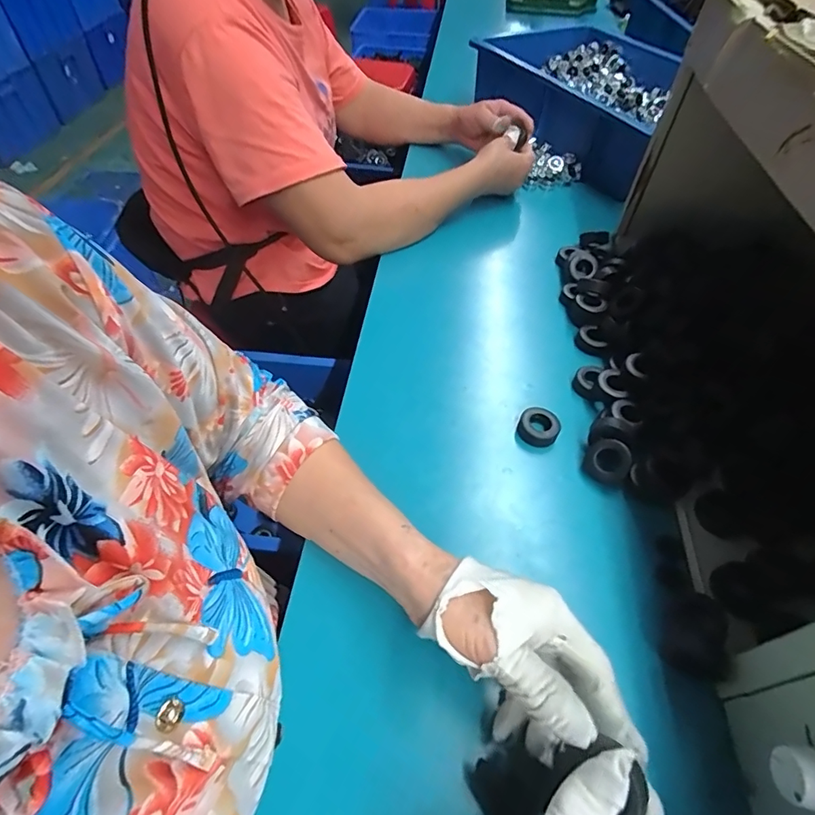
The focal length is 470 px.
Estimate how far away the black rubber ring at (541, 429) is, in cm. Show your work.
Endpoints: (516, 427), (561, 427)
True size ≈ 4.2 cm
Size in pixels = 561 − 516 = 45 px
Depth = focal length × true size / size in pixels = 470 × 4.2 / 45 = 43.9 cm
